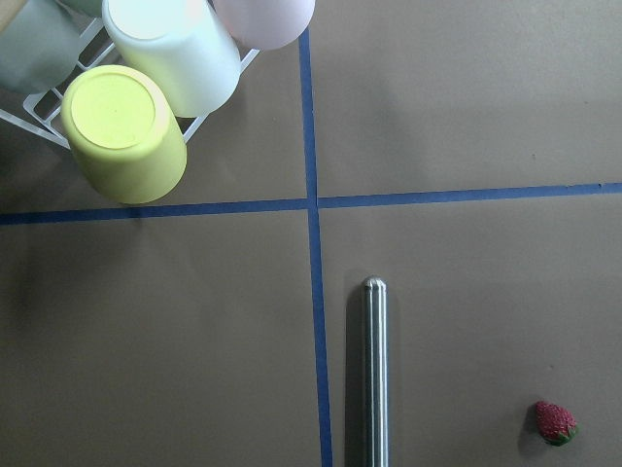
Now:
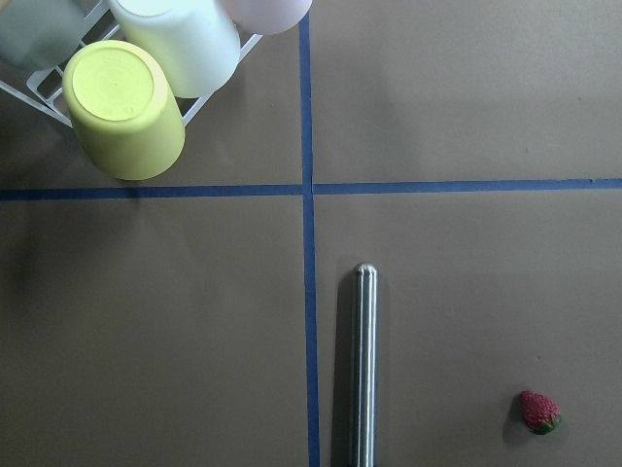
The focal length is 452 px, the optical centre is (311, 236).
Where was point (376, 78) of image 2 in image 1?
[378, 87]
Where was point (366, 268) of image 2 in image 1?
[375, 282]
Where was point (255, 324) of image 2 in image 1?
[263, 342]
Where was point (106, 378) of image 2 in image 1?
[114, 402]
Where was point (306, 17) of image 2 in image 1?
[306, 30]
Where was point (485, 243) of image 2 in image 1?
[494, 252]
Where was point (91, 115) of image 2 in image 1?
[92, 143]
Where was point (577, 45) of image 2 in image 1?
[582, 47]
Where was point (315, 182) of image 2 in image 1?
[320, 196]
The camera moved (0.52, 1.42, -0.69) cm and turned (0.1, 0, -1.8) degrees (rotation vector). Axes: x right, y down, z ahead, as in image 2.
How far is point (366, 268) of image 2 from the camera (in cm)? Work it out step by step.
Match in image 1: (375, 282)
Lens distortion: small
With the camera's turn undone = (375, 282) rotated by (-0.1, 0, 1.8) degrees = (374, 285)
Parallax in y = 285 − 268 = 17 px
Pixels from centre = 285 − 236 = 49 px
Depth = (focal length × move down − pixels from centre × move ahead) / parallax = (452 × 1.42 − 49 × (-0.69)) / 17 = (641.84 − (-33.81)) / 17 = 675.65 / 17 = 39.7 cm
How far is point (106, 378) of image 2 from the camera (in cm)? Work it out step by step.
Match in image 1: (114, 402)
Lens distortion: small
With the camera's turn undone = (114, 402) rotated by (-0.1, 0, 1.8) degrees = (109, 397)
Parallax in y = 397 − 378 = 19 px
Pixels from centre = 397 − 236 = 161 px
Depth = (focal length × move down − pixels from centre × move ahead) / parallax = (452 × 1.42 − 161 × (-0.69)) / 19 = (641.84 − (-111.09)) / 19 = 752.93 / 19 = 39.6 cm
